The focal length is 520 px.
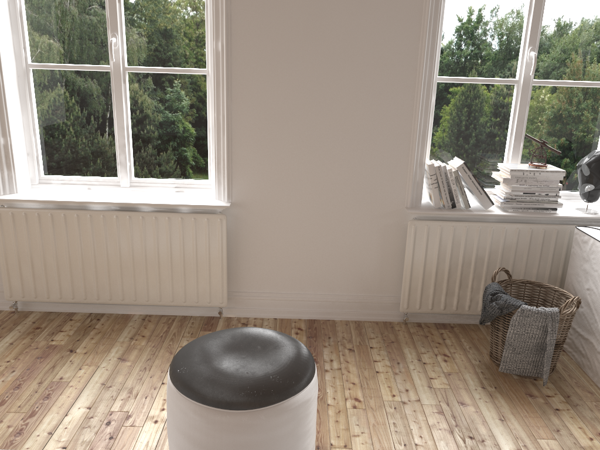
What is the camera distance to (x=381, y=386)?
2.34m

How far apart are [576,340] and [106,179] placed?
262 centimetres

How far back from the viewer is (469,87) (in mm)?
2797

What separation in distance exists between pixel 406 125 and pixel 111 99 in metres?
1.58

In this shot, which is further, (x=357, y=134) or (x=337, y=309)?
(x=337, y=309)

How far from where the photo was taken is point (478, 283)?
282 centimetres

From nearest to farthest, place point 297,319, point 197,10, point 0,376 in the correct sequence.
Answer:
point 0,376
point 197,10
point 297,319

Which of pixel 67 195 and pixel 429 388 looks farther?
pixel 67 195

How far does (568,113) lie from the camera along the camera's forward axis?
284 centimetres

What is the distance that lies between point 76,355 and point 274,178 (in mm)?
1306

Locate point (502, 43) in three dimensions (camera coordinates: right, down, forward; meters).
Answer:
(1.06, -0.96, 2.73)

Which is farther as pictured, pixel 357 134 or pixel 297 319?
pixel 297 319

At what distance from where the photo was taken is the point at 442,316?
2.94 metres

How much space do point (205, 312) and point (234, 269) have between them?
30cm

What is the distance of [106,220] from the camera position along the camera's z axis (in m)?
2.72

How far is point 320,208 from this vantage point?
2.78 metres

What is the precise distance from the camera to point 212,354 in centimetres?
175

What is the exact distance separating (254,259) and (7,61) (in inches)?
63.9

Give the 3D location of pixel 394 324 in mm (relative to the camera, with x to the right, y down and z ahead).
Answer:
(528, 557, 2917)

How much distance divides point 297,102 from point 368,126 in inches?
15.0

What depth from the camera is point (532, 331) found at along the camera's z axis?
7.64 feet

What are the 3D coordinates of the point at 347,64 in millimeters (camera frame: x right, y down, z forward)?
(233, -791, 2564)

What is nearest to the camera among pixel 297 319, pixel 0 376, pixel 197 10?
pixel 0 376
